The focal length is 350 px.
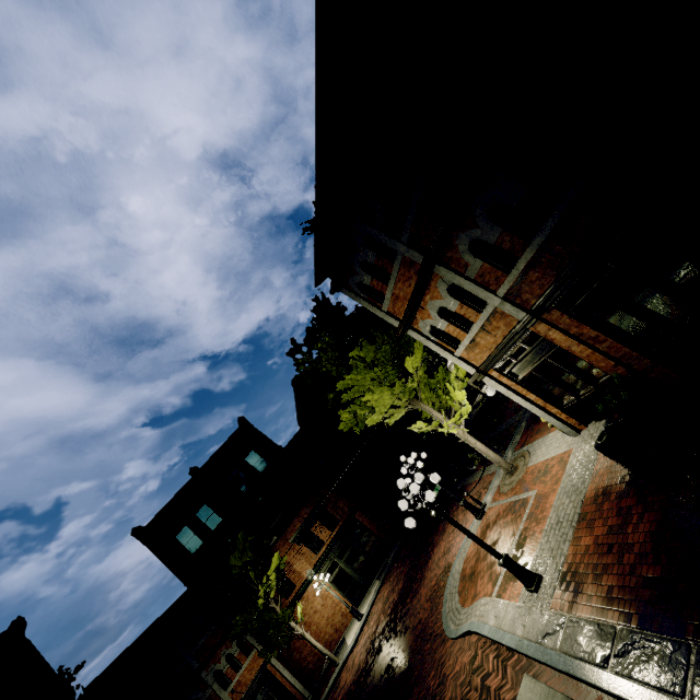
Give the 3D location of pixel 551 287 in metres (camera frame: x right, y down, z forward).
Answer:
(4.34, -1.35, 7.53)

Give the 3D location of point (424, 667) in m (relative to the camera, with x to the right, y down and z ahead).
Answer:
(2.26, 9.60, 10.58)

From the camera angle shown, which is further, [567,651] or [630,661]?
[567,651]

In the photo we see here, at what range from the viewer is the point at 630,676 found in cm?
477

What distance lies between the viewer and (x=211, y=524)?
1005 inches

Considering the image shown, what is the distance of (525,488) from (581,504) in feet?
11.4

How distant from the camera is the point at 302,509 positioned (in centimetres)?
2647

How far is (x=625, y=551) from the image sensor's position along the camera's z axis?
20.3 feet

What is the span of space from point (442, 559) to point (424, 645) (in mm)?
3839

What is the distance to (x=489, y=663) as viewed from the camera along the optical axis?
26.0ft

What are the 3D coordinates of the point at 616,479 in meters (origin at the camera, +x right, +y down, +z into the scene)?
(5.77, 2.81, 7.59)

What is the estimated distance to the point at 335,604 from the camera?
77.4 feet

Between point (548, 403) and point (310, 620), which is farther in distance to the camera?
point (310, 620)

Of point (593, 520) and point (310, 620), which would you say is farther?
point (310, 620)

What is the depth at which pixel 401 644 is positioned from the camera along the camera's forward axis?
13.4 meters

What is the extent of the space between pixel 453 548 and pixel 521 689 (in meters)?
8.27

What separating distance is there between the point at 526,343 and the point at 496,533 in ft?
21.0

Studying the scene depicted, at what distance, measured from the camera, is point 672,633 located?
4.66m

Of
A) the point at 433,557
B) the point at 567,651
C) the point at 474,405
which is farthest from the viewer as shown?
the point at 474,405

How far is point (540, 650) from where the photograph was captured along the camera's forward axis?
652cm

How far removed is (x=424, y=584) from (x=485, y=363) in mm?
10765

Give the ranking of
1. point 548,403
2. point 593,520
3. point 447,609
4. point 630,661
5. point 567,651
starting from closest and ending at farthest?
point 630,661, point 567,651, point 593,520, point 548,403, point 447,609

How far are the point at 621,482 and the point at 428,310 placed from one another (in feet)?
20.2
